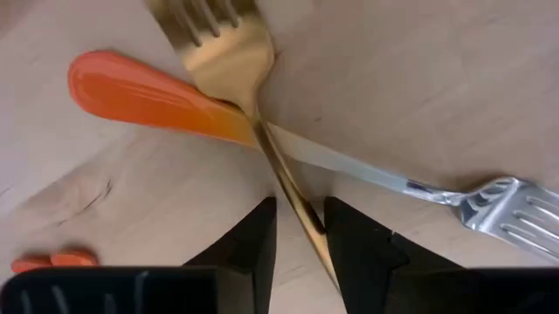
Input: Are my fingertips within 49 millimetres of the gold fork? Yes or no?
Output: No.
